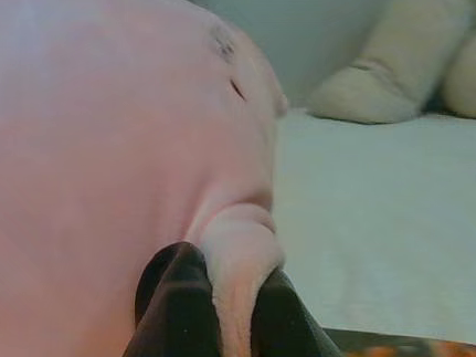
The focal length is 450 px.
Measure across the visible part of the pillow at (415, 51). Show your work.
Actual size ≈ 19.2 cm
Opposite edges: (380, 20), (441, 74)
Size in pixels = √((441 - 380)² + (74 - 20)²) = 81 px
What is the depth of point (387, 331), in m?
0.37
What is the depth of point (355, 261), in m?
0.48
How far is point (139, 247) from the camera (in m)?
0.11
